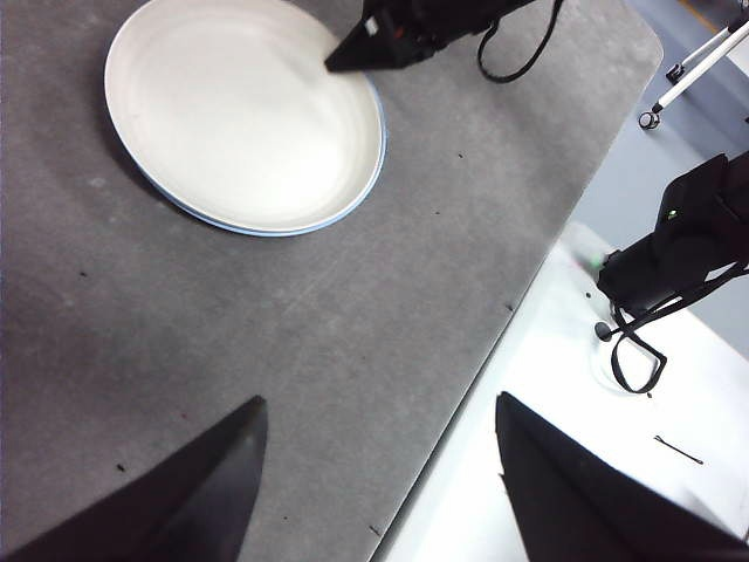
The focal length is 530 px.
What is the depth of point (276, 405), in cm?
35.1
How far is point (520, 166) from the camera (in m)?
0.554
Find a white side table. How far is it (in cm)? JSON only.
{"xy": [530, 363], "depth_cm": 45.2}
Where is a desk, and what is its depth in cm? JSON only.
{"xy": [351, 305], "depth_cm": 40.6}
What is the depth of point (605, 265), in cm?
53.2
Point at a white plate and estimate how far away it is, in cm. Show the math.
Location: (233, 111)
Edge pixels: (110, 118), (382, 118)
Apparent size = 382 - 110 = 272 px
Actual size ≈ 21.1 cm
Distance from the camera = focal length · actual size / apparent size = 530 · 21.1 / 272 = 41.1 cm
